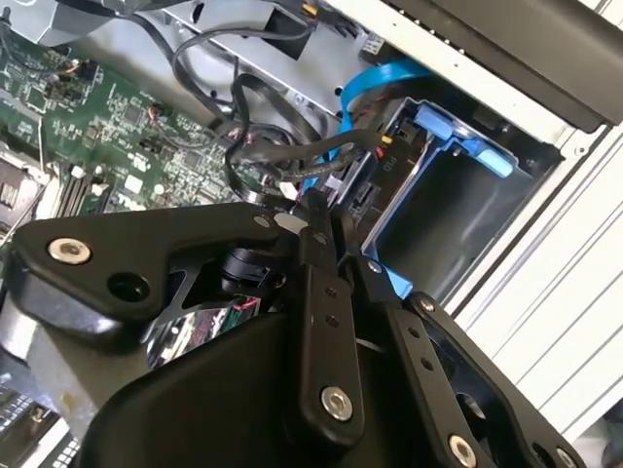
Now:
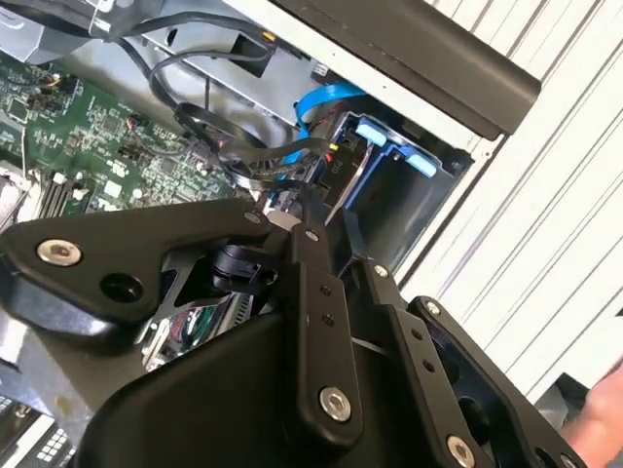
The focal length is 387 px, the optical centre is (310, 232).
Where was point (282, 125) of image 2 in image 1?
[320, 115]
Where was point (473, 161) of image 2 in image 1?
[563, 159]
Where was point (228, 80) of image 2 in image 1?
[260, 62]
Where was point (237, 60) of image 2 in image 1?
[271, 39]
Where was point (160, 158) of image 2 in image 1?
[183, 151]
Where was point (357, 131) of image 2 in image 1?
[416, 120]
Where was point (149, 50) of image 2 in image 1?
[173, 30]
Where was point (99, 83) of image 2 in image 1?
[120, 69]
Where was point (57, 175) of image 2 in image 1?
[76, 168]
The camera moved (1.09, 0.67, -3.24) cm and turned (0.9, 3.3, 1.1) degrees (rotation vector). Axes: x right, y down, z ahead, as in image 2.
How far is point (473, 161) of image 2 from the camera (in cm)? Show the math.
In image 1: (563, 159)
Lens distortion: small
Corrected for the turn = (563, 159) rotated by (-0.9, -3.3, -1.1) degrees = (530, 163)
Shift in x = 530 − 473 = 57 px
Pixels from centre = 530 − 310 = 220 px
Depth = (focal length × move right − pixels from centre × move ahead) / shift = (387 × 1.09 − 220 × (-3.24)) / 57 = (421.83 − (-712.8)) / 57 = 1134.63 / 57 = 19.9 cm
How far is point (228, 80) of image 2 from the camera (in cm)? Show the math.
In image 1: (260, 62)
Lens distortion: small
Corrected for the turn = (260, 62) rotated by (-0.9, -3.3, -1.1) degrees = (234, 69)
Shift in y = 69 − 80 = -11 px
Pixels from centre = 69 − 232 = -163 px
Depth = (focal length × move down − pixels from centre × move ahead) / shift = (387 × 0.67 − (-163) × (-3.24)) / (-11) = (259.29 − 528.12) / (-11) = -268.83 / (-11) = 24.4 cm
